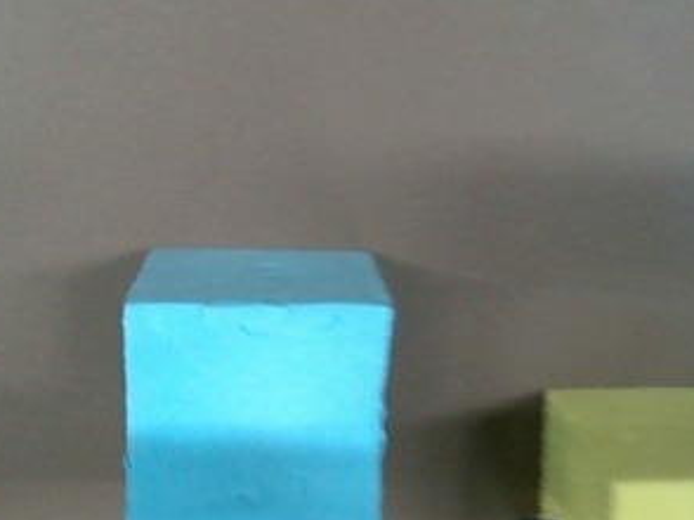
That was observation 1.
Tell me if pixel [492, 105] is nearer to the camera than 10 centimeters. no
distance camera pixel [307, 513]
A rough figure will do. 22 centimeters
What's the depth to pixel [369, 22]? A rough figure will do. 25 centimeters
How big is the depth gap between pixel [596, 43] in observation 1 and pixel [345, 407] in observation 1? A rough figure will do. 4 centimeters
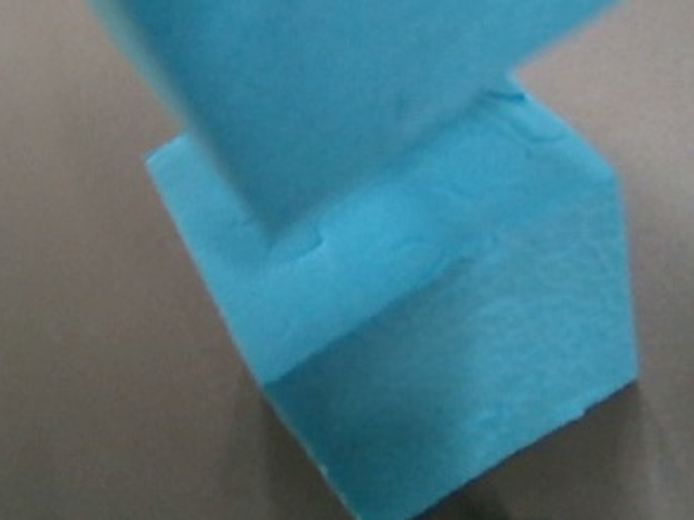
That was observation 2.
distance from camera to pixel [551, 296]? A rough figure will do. 14 centimeters
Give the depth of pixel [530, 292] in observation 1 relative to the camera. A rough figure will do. 27 centimeters
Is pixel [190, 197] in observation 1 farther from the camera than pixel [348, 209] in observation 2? yes
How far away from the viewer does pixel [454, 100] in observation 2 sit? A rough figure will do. 12 centimeters
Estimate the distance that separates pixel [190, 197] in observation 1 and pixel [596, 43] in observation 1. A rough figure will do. 12 centimeters
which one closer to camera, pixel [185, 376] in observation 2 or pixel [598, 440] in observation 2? pixel [598, 440] in observation 2
